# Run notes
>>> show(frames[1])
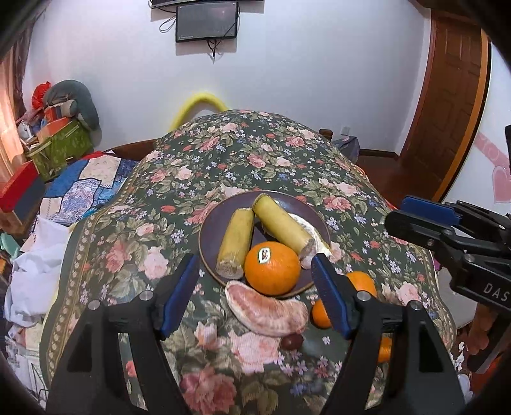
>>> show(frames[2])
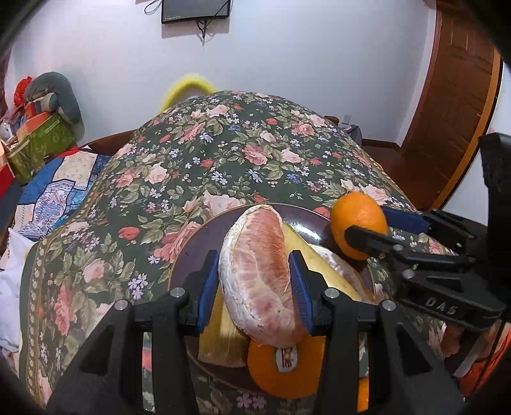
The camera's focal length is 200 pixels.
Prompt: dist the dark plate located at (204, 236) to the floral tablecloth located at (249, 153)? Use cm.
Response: 19.7 cm

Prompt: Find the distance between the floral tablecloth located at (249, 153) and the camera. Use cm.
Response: 34.1 cm

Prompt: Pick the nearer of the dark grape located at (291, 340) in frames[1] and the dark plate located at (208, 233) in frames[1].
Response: The dark grape

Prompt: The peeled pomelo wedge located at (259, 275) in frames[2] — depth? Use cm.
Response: 9.9 cm

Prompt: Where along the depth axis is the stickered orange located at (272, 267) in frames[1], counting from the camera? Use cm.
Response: 20.2 cm

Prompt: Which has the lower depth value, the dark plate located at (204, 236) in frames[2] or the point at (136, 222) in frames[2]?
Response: The dark plate located at (204, 236) in frames[2]

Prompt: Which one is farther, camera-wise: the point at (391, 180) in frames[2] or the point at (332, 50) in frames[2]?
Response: The point at (332, 50) in frames[2]

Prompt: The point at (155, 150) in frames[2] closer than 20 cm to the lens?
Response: No

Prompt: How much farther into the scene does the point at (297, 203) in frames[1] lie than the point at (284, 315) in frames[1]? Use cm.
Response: 14.3 cm

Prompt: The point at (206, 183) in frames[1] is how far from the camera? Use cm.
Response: 42.1 cm

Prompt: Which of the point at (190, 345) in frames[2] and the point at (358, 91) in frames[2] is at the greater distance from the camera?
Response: The point at (358, 91) in frames[2]

